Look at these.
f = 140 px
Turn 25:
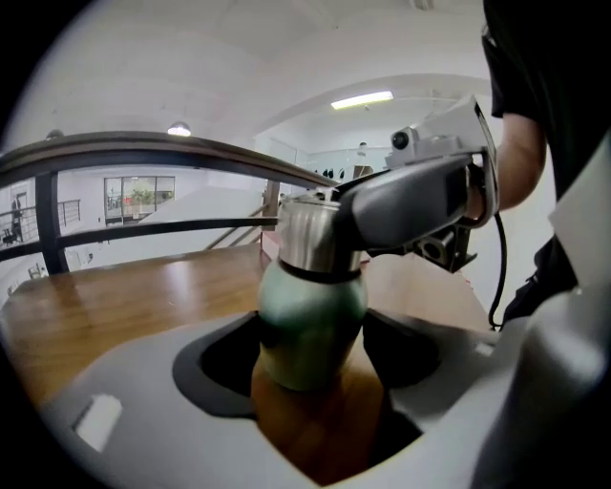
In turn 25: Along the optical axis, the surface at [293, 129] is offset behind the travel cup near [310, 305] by 3.151 m.
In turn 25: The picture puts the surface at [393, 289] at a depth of 0.251 m.
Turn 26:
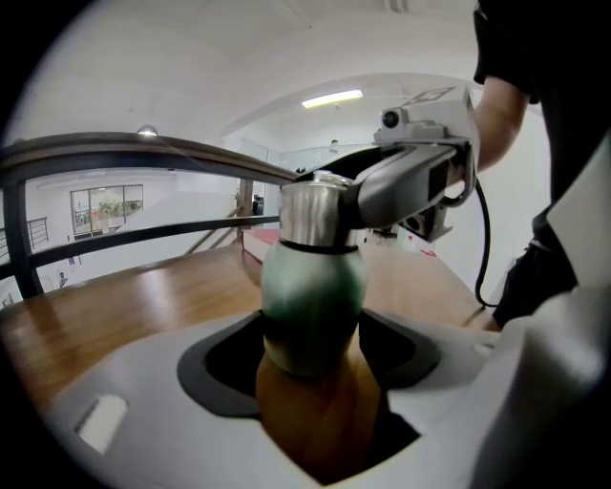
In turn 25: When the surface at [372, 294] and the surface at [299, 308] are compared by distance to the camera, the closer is the surface at [299, 308].
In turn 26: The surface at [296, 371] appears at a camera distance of 0.087 m.
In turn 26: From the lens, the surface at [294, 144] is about 3.408 m away.
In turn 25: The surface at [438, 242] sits 0.096 m from the camera.
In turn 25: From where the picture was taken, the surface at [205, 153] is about 0.293 m away.
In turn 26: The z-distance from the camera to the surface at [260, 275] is 0.239 m.
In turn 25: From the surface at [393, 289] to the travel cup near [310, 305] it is 0.245 m.
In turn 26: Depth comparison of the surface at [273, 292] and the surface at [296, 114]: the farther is the surface at [296, 114].
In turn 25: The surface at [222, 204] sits 1.761 m from the camera.
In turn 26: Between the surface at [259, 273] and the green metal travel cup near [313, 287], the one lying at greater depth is the surface at [259, 273].
